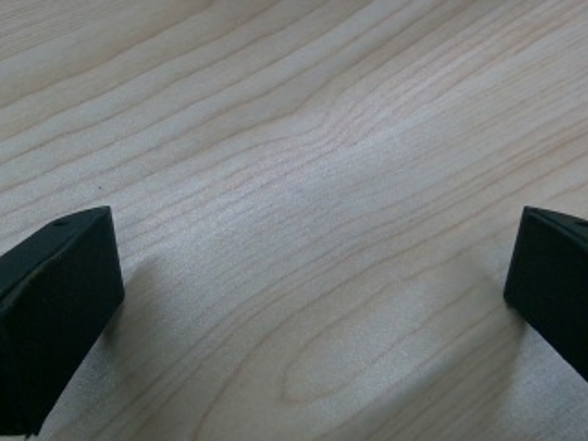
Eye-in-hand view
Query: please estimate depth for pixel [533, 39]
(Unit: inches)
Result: It's 5.6 inches away.
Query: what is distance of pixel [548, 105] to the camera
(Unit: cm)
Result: Estimated at 12.8 centimeters.
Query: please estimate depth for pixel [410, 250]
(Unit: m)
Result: Maybe 0.104 meters.
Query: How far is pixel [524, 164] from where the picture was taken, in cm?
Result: I'd estimate 11.8 centimeters.
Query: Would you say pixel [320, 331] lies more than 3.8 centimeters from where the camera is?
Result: yes
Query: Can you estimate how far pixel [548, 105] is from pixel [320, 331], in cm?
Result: Around 10.3 centimeters.
